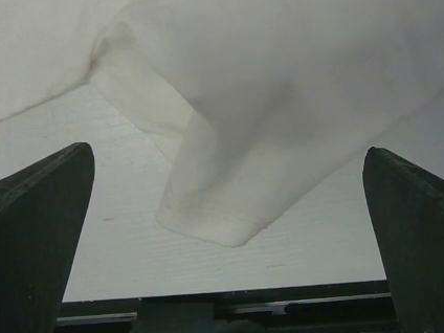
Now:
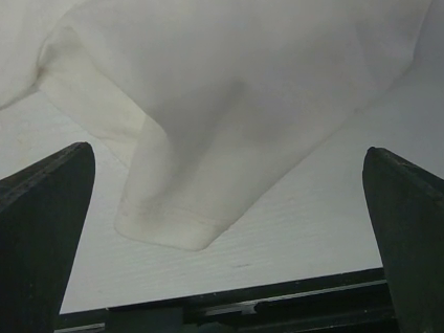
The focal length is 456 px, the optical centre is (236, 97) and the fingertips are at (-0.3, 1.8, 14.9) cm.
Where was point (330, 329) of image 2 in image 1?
out of view
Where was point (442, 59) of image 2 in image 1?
out of view
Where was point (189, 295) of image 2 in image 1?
[221, 291]
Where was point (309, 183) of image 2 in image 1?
[347, 188]
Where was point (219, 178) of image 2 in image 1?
[260, 177]
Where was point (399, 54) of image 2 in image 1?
out of view
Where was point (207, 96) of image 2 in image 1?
[253, 96]
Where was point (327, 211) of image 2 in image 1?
[364, 216]
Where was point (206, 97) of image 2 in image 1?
[252, 97]
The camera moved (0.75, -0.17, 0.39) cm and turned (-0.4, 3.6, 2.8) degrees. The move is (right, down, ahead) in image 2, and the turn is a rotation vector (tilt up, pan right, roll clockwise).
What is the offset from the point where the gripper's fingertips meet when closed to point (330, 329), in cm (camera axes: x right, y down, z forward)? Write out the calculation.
In image 1: out of view, so can't triangulate
Depth by eye ≈ 25.3 cm
Right of the camera ≈ 5.3 cm
Down from the camera ≈ 13.0 cm
Offset = (right, down, depth) − fingertips = (5.3, 13.0, 25.3) − (-0.3, 1.8, 14.9) = (5.6, 11.2, 10.4) cm
Between the fingers? no
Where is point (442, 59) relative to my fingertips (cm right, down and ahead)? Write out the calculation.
In image 1: out of view, so can't triangulate
Depth by eye ≈ 19.7 cm
Right of the camera = (x − centre x) × depth / focal length = (442 − 236) × 19.7 / 456 = 8.9 cm
Down from the camera = (y − centre y) × depth / focal length = (59 − 97) × 19.7 / 456 = -1.6 cm
Offset = (right, down, depth) − fingertips = (8.9, -1.6, 19.7) − (-0.3, 1.8, 14.9) = (9.2, -3.4, 4.8) cm
Between the fingers? no
